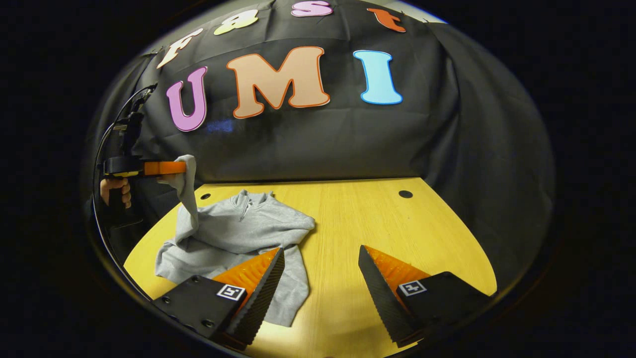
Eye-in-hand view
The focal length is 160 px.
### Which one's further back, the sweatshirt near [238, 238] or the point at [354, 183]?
Probably the point at [354, 183].

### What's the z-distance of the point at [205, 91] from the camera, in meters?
Roughly 0.422 meters from the viewpoint.

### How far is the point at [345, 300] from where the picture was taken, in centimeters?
About 20.0 centimeters from the camera.

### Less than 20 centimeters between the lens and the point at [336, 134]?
No

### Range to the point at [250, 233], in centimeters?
35.8 centimeters or so.

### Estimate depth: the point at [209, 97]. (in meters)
Somewhere near 0.445 meters.

